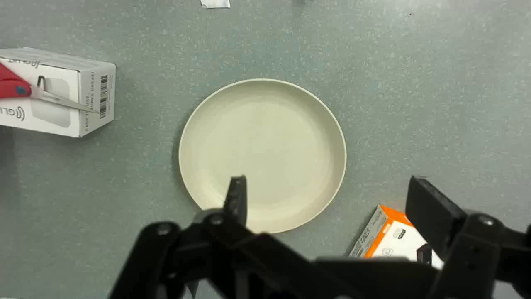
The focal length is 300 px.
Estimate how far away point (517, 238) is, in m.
0.111
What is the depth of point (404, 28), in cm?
42.3
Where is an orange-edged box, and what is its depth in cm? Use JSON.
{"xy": [394, 245], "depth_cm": 49.6}
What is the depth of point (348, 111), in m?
0.465
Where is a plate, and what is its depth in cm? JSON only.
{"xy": [265, 145], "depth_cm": 48.1}
